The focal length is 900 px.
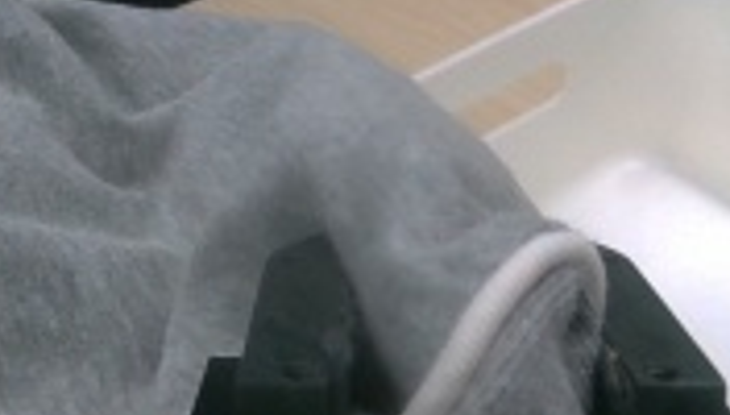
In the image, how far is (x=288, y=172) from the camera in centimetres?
11.1

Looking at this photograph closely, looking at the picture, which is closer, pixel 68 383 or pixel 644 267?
pixel 68 383

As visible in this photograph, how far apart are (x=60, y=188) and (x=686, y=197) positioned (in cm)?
32.3

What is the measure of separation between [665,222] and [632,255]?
0.025 meters

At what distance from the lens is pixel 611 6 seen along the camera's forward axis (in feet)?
1.186

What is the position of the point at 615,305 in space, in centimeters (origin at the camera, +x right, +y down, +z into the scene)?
(2.5, 1.0, 9.0)

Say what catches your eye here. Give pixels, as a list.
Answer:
- white cord (474, 350)

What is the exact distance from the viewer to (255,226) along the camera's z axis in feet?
0.363

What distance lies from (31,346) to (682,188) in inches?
13.33

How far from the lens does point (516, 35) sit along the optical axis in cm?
34.0

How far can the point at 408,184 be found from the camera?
4.08 inches

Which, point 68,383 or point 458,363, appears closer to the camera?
point 458,363

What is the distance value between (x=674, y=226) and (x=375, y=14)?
0.769 ft

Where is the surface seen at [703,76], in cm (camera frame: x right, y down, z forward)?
(14.2, -5.5, 38.4)

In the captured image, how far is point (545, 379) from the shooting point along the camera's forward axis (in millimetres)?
83

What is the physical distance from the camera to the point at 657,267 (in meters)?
0.368

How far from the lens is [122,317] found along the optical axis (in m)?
0.114
